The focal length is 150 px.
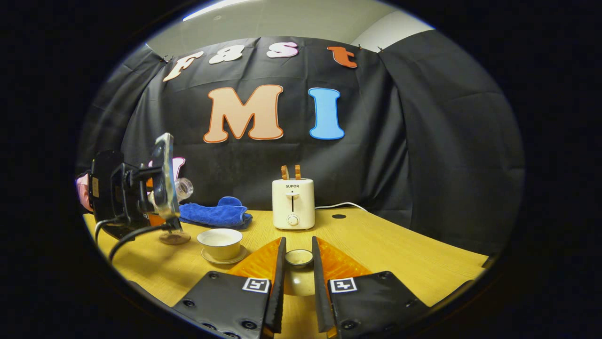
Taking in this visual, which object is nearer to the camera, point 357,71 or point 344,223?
point 344,223

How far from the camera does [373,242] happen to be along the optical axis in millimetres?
296

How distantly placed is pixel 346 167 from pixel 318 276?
2.066 feet

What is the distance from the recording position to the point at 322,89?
26.42 inches

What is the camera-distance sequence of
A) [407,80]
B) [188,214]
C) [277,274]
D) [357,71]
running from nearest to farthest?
[277,274] < [188,214] < [407,80] < [357,71]

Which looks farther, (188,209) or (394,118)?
(394,118)

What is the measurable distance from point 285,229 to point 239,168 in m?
0.401

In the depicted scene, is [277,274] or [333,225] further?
[333,225]

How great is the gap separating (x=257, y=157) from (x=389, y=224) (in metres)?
0.612

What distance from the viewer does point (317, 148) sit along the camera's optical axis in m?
0.681

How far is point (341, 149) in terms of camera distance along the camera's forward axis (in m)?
0.669

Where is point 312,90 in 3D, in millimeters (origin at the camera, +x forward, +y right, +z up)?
(666, 53, 480)

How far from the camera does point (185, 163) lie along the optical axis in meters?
0.610

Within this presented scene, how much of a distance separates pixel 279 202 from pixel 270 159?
0.301 metres

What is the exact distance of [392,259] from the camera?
0.203 metres

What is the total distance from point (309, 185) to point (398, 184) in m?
0.494

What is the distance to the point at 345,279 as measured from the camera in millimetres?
61

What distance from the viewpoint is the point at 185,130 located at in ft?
1.941

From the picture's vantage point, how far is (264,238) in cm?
37.0

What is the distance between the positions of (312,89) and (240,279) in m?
0.828

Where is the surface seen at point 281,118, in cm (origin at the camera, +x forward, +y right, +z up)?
(65.4, -9.4, 28.9)

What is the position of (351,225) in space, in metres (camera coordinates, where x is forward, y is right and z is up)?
(0.448, 0.161, -0.193)

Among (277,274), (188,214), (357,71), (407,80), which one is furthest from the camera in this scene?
(357,71)
